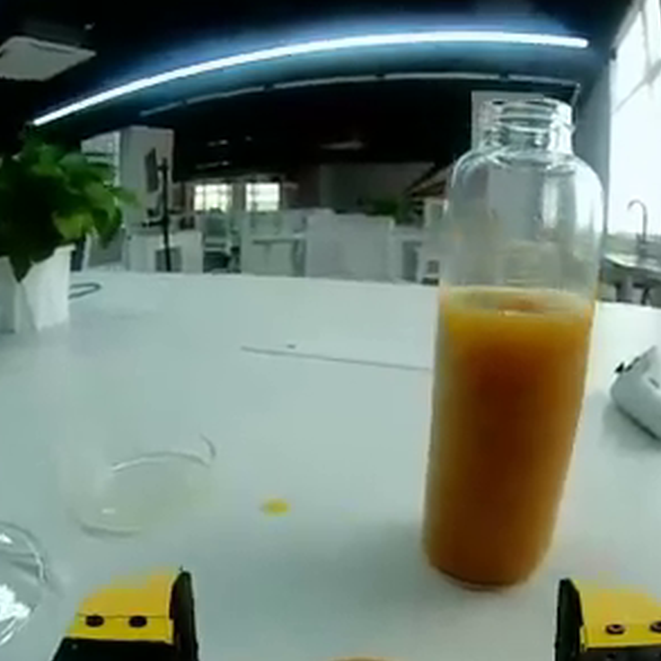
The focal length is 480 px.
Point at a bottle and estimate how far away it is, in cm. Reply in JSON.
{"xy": [526, 201], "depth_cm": 16.1}
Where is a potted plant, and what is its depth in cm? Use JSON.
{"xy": [10, 217], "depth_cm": 51.3}
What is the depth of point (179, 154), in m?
5.005
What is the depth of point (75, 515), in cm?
22.7
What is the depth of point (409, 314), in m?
0.760
